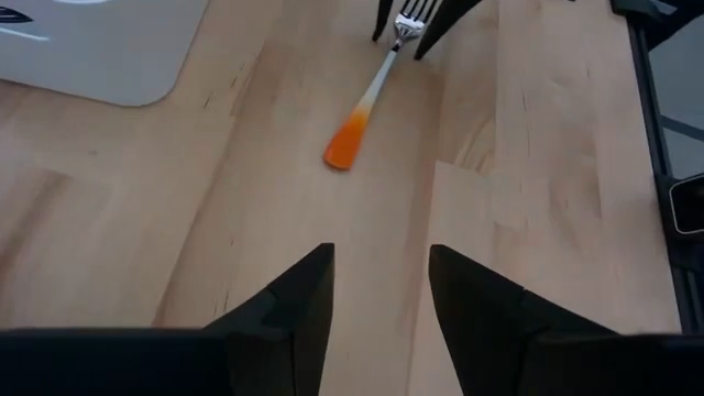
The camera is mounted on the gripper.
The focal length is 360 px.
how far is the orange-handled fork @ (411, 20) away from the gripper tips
25.4 centimetres

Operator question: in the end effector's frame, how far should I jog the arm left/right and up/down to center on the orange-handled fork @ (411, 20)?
right 3.7 centimetres, up 9.7 centimetres

